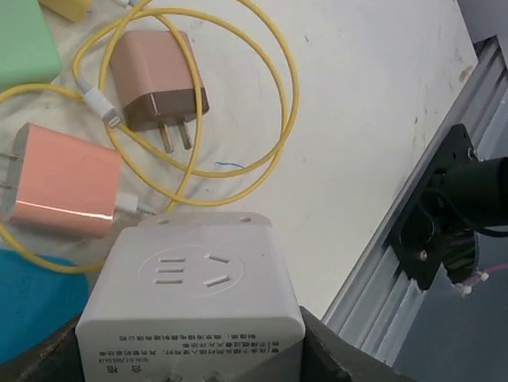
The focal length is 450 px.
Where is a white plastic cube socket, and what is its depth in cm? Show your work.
Position in the image: (194, 305)
Edge pixels: (79, 343), (301, 343)
Apparent size = 301 − 79 = 222 px
Real size ≈ 5.7 cm
Distance from the camera = focal length × real size ÷ apparent size = 450 × 5.7 ÷ 222 = 11.6 cm
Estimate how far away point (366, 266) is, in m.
0.367
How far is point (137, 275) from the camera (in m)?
0.131
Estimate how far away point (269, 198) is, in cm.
30.0
